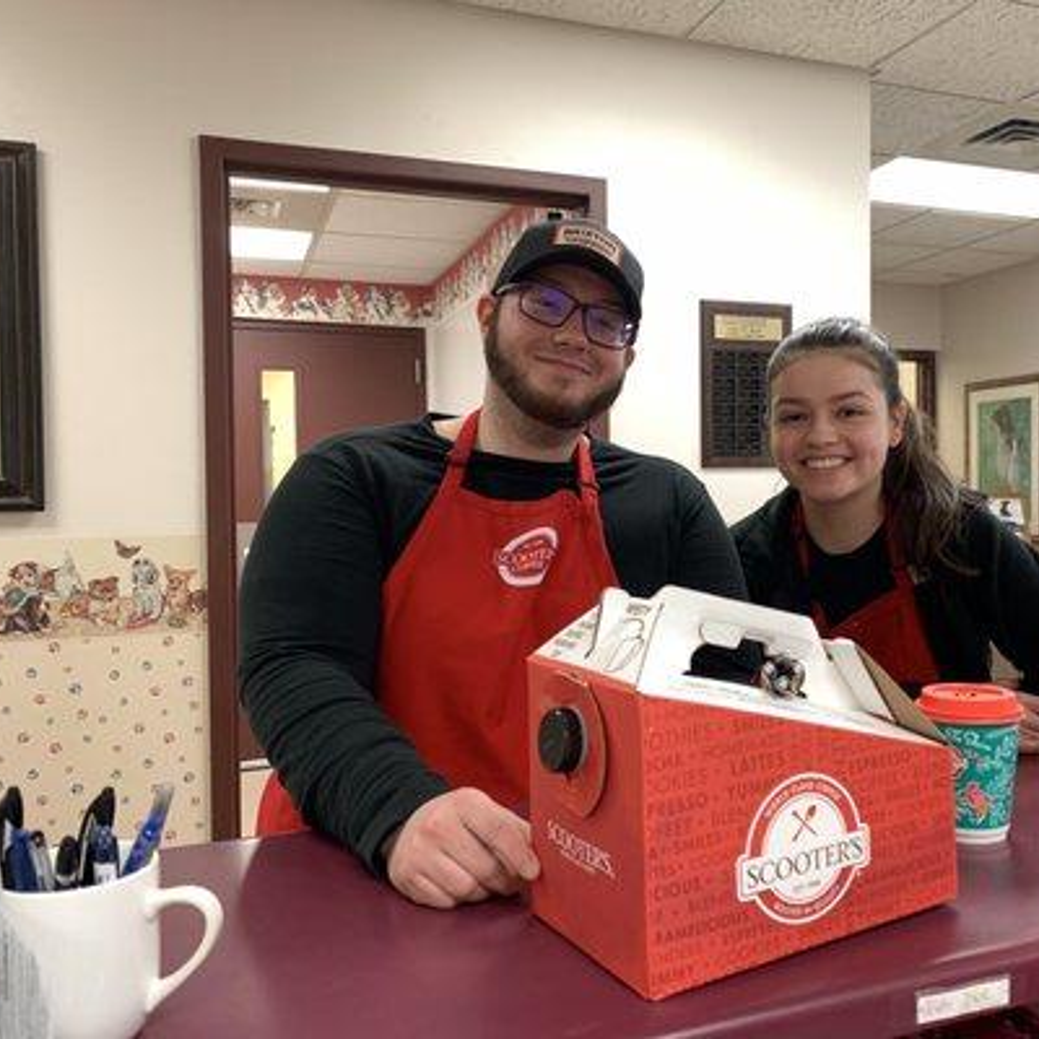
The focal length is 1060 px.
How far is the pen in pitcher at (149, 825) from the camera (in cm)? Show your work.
Endpoints: (171, 785), (131, 874)
Physical size ≈ 6.1 cm
Size in pixels = √((171 - 131)² + (874 - 785)²) = 98 px
Depth = focal length · physical size / size in pixels = 1060 · 6.1 / 98 = 66.0 cm
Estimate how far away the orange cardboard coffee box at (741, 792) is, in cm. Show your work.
Endpoints: (529, 792), (955, 792)
Physical size ≈ 27.2 cm
Size in pixels = 955 - 529 = 426 px
Depth = focal length · physical size / size in pixels = 1060 · 27.2 / 426 = 67.7 cm
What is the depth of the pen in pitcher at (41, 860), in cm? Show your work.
Endpoints: (37, 829), (49, 891)
Physical size ≈ 3.7 cm
Size in pixels = √((49 - 37)² + (891 - 829)²) = 63 px
Depth = focal length · physical size / size in pixels = 1060 · 3.7 / 63 = 62.3 cm
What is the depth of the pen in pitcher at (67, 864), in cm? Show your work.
Endpoints: (71, 835), (62, 887)
Physical size ≈ 3.2 cm
Size in pixels = √((71 - 62)² + (887 - 835)²) = 53 px
Depth = focal length · physical size / size in pixels = 1060 · 3.2 / 53 = 64.0 cm
